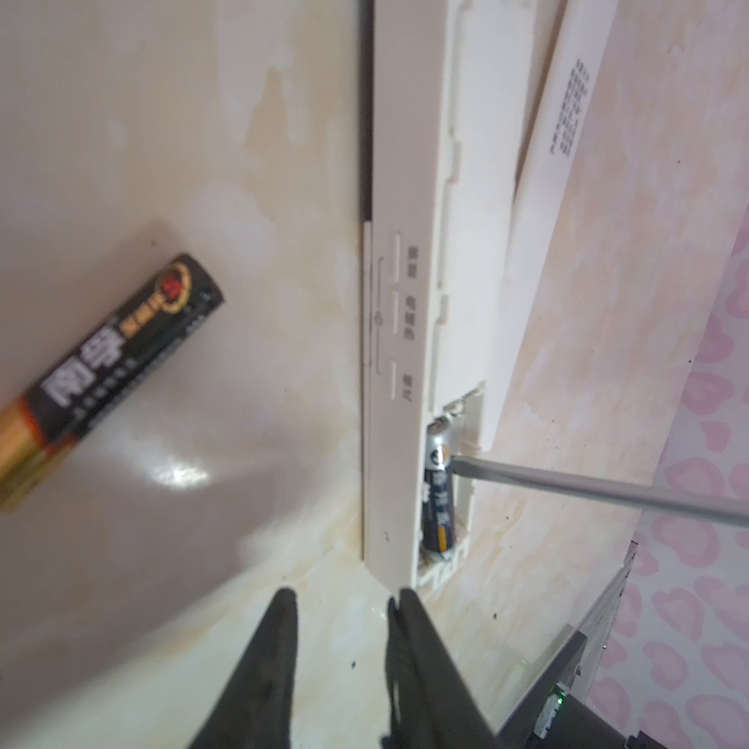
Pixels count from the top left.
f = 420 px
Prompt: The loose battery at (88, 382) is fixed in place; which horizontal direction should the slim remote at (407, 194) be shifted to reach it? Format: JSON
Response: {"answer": "left"}

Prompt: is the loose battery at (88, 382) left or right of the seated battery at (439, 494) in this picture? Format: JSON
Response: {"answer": "left"}

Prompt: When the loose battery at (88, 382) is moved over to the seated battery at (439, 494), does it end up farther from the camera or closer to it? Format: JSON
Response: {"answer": "farther"}

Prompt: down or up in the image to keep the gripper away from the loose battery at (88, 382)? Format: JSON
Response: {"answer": "down"}

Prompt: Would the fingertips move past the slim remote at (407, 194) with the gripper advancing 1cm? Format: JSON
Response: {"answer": false}

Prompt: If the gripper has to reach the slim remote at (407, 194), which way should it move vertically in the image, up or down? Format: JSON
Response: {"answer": "up"}

